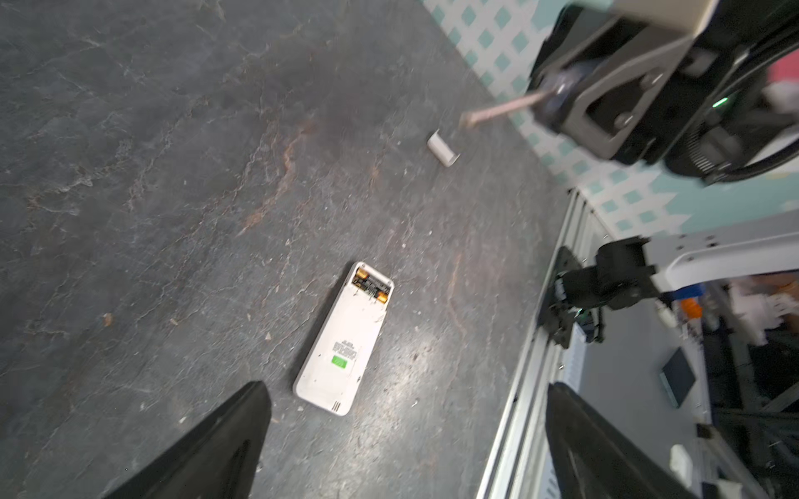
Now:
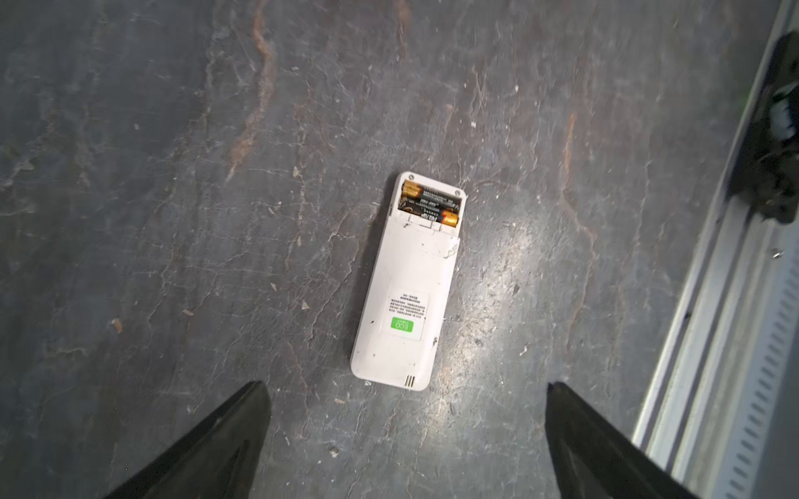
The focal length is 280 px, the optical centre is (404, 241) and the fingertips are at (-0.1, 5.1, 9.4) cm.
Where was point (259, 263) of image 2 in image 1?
[243, 297]
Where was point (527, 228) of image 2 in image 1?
[427, 317]
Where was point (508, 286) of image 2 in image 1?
[410, 353]
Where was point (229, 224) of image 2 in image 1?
[229, 264]
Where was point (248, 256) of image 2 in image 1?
[236, 290]
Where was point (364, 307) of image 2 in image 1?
[313, 345]
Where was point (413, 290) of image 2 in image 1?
[351, 339]
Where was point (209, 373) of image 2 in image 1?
[173, 376]
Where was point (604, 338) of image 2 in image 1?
[466, 404]
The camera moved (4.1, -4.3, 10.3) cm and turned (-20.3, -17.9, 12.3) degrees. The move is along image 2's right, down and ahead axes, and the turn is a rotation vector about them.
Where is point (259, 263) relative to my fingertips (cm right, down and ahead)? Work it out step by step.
Match in image 1: (243, 297)
Lens distortion: small
With the camera's turn undone = (243, 297) rotated by (20.3, 17.9, -12.3) degrees = (350, 216)
Shift in x = 350 - 259 = 91 px
Pixels from centre = 350 - 404 = -54 px
Depth = (focal length * move right - pixels from centre * move ahead) / shift = (280 * 4.1 - (-54) * 10.3) / 91 = (1148 - (-556.2)) / 91 = 1704.2 / 91 = 18.7 cm
Right of the camera = (x - centre x) * depth / focal length = (259 - 404) * 18.7 / 280 = -9.7 cm
Down from the camera = (y - centre y) * depth / focal length = (263 - 241) * 18.7 / 280 = 1.5 cm
Offset = (right, down, depth) - fingertips = (-9.7, 1.5, 18.7) - (-0.1, 5.1, 9.4) = (-9.6, -3.6, 9.3) cm
Would closing now pinch that exact spot? no
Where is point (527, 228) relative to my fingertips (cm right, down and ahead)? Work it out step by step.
Match in image 1: (427, 317)
Lens distortion: small, but non-square pixels can throw off triangulation
Estimated depth ~ 23.0 cm
Right of the camera ~ 10.1 cm
Down from the camera ~ -0.9 cm
Offset = (right, down, depth) - fingertips = (10.1, -0.9, 23.0) - (-0.1, 5.1, 9.4) = (10.2, -6.0, 13.6) cm
Would closing now pinch that exact spot? no
